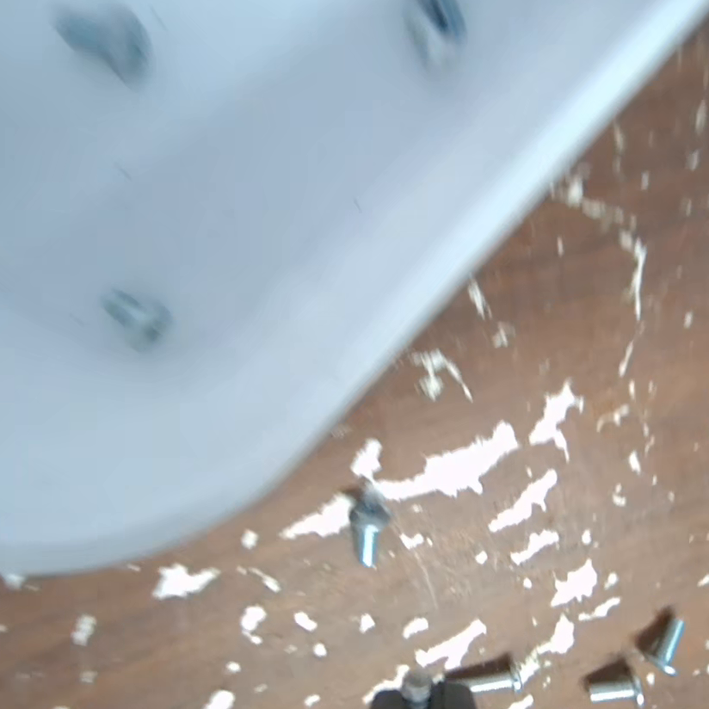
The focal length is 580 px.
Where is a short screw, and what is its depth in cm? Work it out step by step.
Location: (368, 519)
Opposite edges: (357, 554), (377, 494)
Size in the image = √((377 − 357)² + (554 − 494)²) = 63 px
True size ≈ 1.6 cm
Depth = focal length × true size ÷ size in the image = 580 × 1.6 ÷ 63 = 14.7 cm
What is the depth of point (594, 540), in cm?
17.5
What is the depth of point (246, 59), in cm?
13.1
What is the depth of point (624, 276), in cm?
16.2
